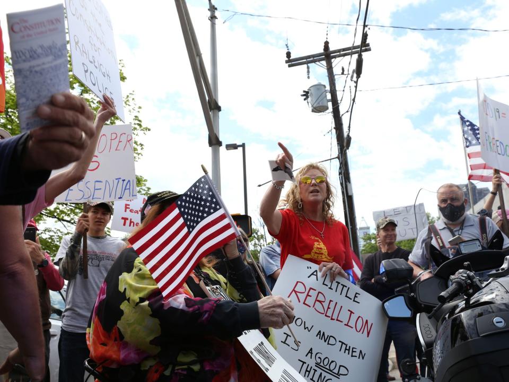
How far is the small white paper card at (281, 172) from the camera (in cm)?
307.6
